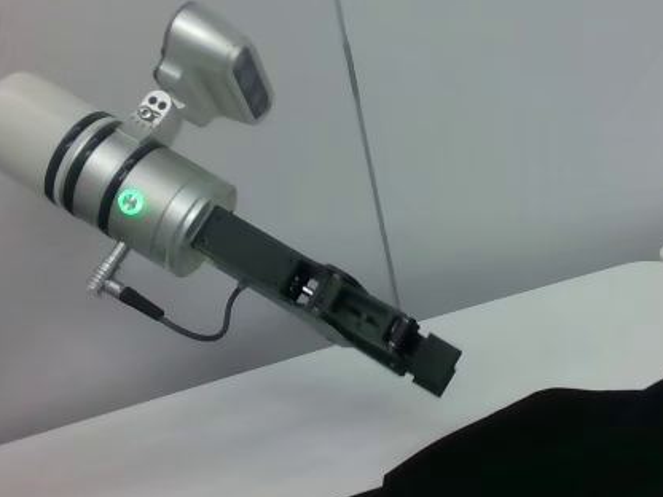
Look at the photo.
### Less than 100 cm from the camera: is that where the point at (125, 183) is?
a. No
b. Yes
b. Yes

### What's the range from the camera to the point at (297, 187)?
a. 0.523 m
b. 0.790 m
b. 0.790 m

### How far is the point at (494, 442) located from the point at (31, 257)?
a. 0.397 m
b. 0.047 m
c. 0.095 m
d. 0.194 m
a. 0.397 m

